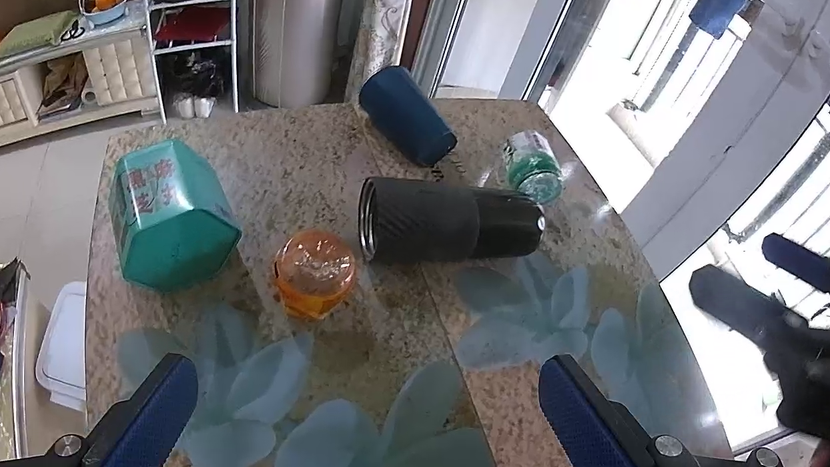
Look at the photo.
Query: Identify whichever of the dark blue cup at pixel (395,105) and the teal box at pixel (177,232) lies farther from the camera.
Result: Of the dark blue cup at pixel (395,105) and the teal box at pixel (177,232), the more distant from the viewpoint is the dark blue cup.
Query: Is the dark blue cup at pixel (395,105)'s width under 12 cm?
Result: Yes
